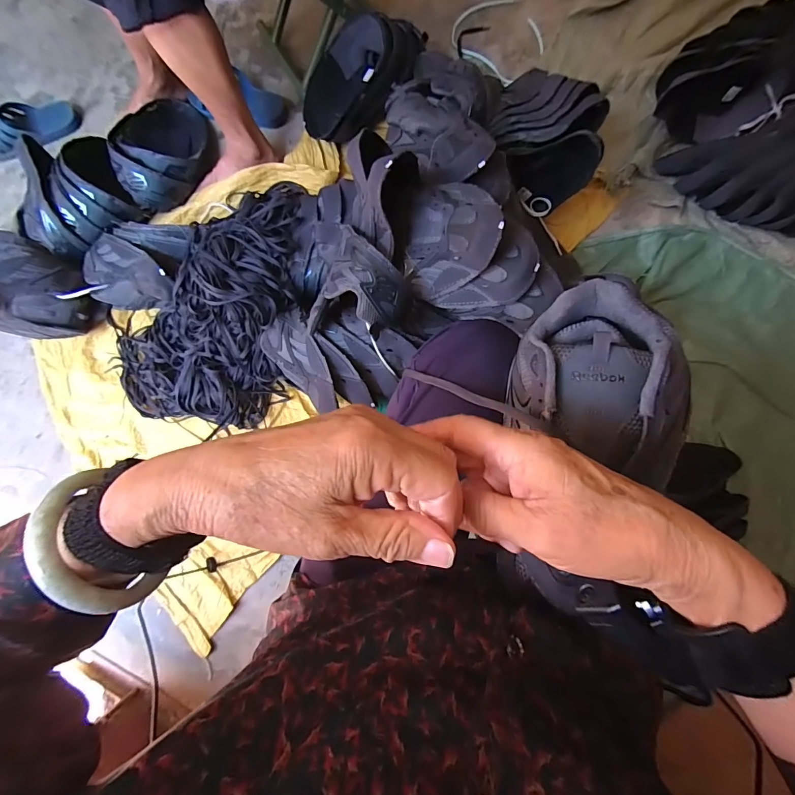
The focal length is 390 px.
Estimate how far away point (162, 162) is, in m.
0.817
